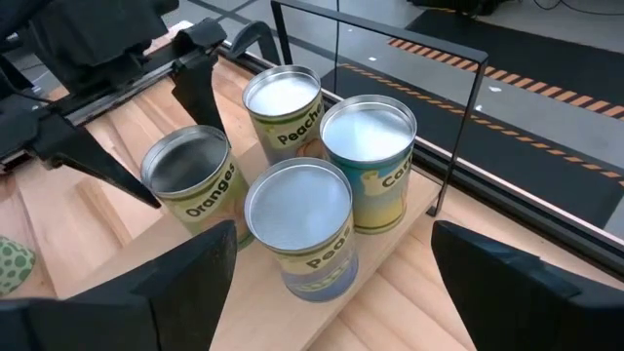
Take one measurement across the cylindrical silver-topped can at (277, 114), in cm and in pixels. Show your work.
Actual size ≈ 6.1 cm
Endpoints: (251, 118), (323, 108)
Size in the image = √((323 - 251)² + (118 - 108)²) = 73 px
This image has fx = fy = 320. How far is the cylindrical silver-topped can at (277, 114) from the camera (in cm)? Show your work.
Distance = focal length × actual size / size in the image = 320 × 6.1 / 73 = 26.7 cm
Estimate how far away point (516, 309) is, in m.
0.070
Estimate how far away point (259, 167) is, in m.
0.351
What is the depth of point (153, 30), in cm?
18.6
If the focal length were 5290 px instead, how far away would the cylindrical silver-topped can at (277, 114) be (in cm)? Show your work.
Distance = focal length × actual size / size in the image = 5290 × 6.1 / 73 = 442.0 cm
